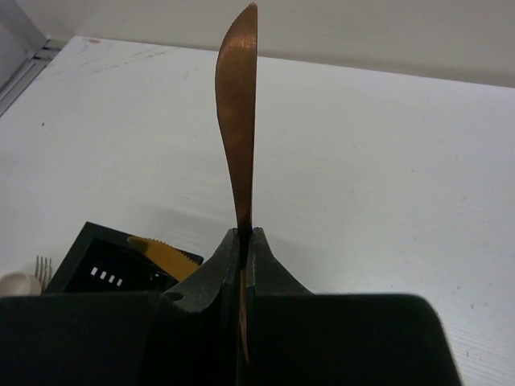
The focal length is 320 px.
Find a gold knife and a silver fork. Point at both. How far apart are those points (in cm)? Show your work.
Gold knife: pixel (236, 63), depth ≈ 11.1 cm
Silver fork: pixel (43, 264), depth ≈ 38.6 cm
Difference across the image ≈ 28.8 cm
Depth difference = 38.6 - 11.1 = 27.5 cm
Total distance = sqrt(difference across the image^2 + depth difference^2) = sqrt(28.8^2 + 27.5^2) = 39.8 cm
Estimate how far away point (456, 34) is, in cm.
39.1
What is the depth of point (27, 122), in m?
0.520
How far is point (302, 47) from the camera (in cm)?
47.9
